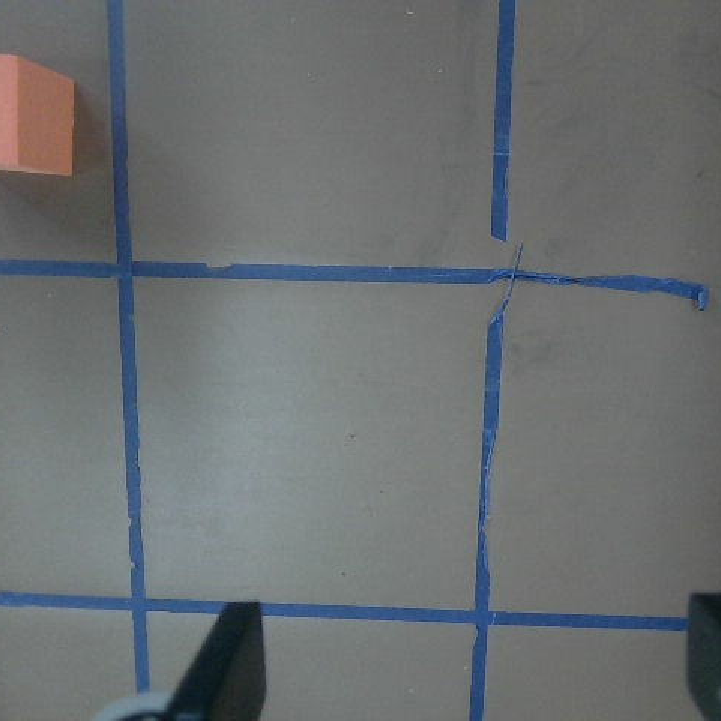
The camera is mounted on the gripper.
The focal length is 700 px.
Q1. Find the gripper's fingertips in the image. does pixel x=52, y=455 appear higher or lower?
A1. Pixel x=52, y=455 is higher in the image.

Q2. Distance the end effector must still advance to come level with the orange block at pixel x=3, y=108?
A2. Roughly 23.9 cm.

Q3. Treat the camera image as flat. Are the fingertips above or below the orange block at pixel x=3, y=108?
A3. In the camera image, the fingertips are below the orange block at pixel x=3, y=108.

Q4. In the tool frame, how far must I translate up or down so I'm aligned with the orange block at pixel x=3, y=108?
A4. It's 17.4 cm up in the gripper's frame.

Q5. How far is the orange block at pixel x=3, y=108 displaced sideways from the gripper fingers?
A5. Should be 24.3 cm left.

